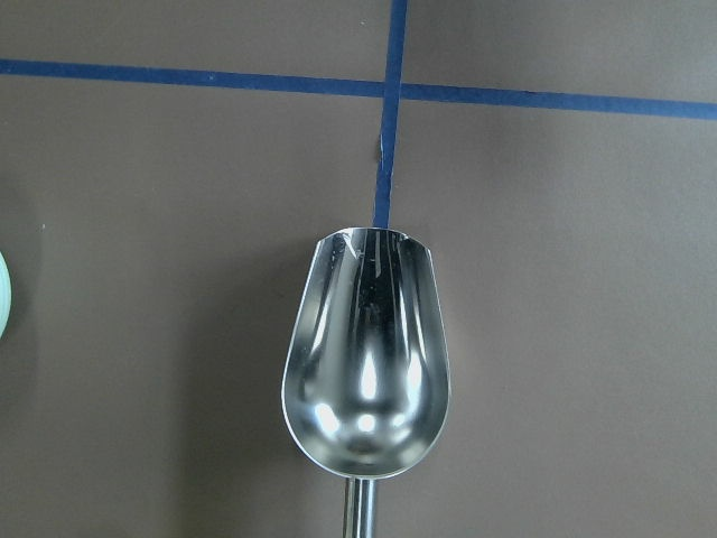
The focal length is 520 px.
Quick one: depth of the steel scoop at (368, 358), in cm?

Roughly 30.9 cm.

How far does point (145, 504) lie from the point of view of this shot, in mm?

Roughly 350 mm.

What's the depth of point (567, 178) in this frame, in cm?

Roughly 33.4 cm.

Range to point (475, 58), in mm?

Roughly 335 mm.

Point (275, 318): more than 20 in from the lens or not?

No.

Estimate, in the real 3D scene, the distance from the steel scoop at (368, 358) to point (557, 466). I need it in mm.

Roughly 148 mm.

